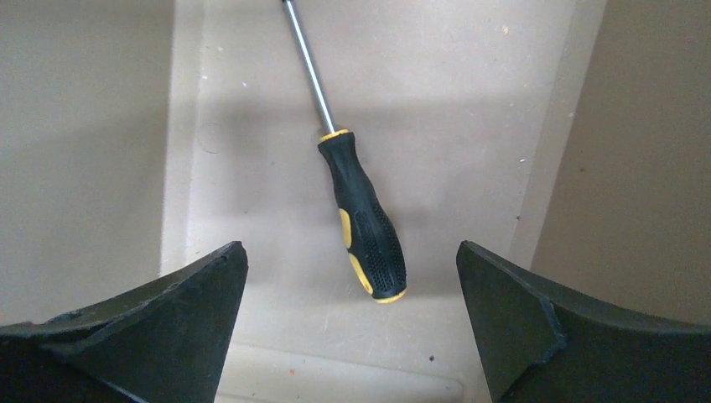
depth to the surface at (x=174, y=255): 189 millimetres
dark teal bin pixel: Not in this picture
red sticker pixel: Not found
real distance the surface at (x=200, y=186) to the bin at (x=469, y=101): 141 millimetres
the screwdriver depth value: 169 millimetres
